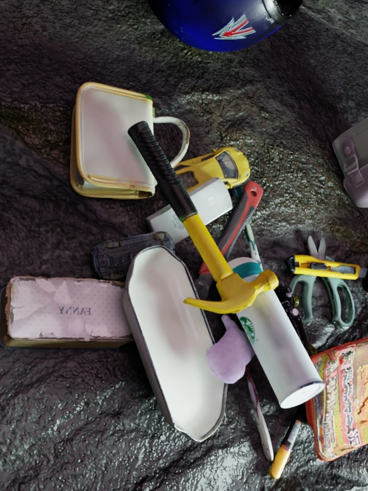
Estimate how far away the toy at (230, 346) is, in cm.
89.6
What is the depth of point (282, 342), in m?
0.857
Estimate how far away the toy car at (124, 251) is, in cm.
88.8
